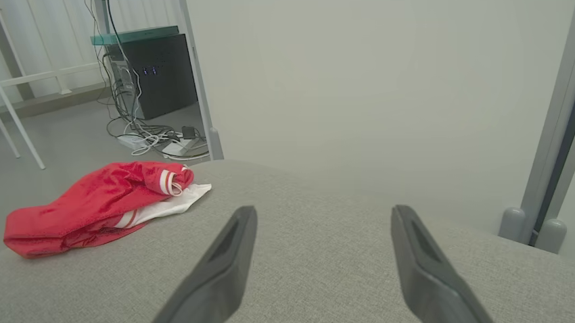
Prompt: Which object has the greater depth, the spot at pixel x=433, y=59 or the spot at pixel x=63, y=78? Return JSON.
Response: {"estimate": "spot at pixel x=63, y=78"}

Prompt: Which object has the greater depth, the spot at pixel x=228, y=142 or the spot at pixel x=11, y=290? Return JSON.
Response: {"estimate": "spot at pixel x=228, y=142"}

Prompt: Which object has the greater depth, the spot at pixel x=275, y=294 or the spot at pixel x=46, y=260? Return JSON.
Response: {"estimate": "spot at pixel x=46, y=260"}

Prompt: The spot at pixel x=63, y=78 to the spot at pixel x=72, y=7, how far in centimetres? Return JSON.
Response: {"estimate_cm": 56.8}

